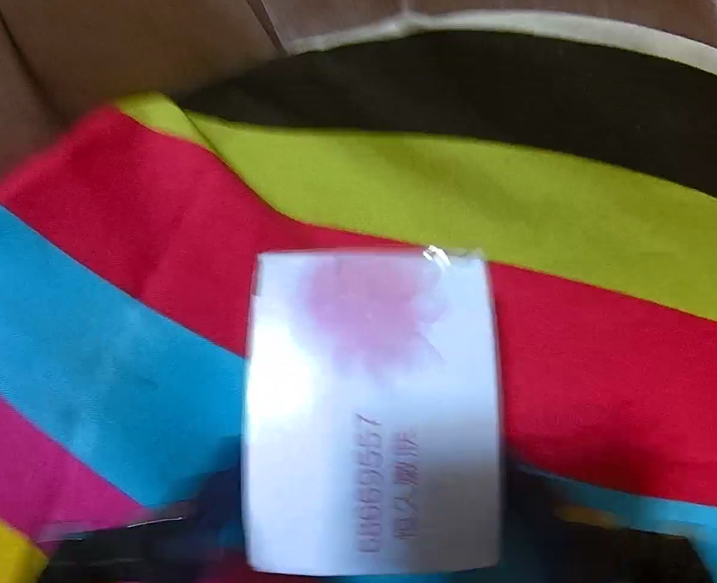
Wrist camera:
What's the depth to pixel column 357, row 468?
3.2in
Under 3in from the camera, pixel column 526, row 278?
No
When you look at this picture and think about how far things are from the camera, which would you say is nearer, pixel column 543, row 96 or pixel column 395, row 99?
Pixel column 543, row 96
